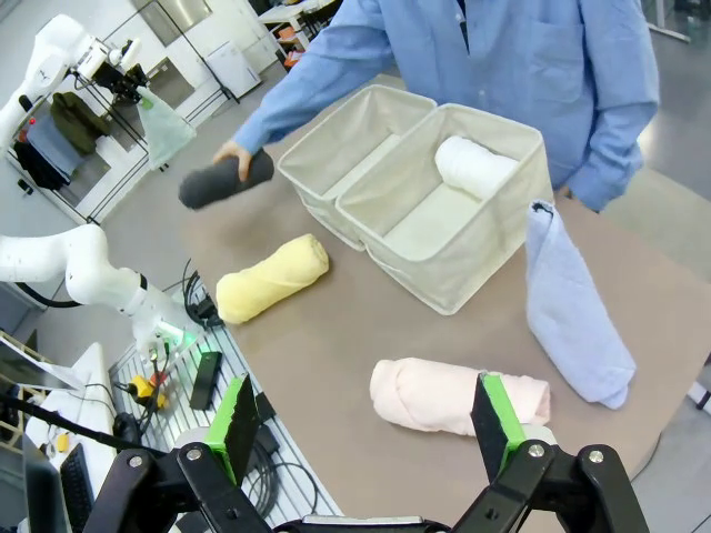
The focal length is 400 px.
The yellow roll at 246,293 is roughly 3.0 inches across.
Relative to the camera, the dark grey roll at 213,183 sits at a depth of 29.4 inches.
The white roll at 468,167 lies at a distance from the yellow roll at 246,293 of about 17.7 inches.
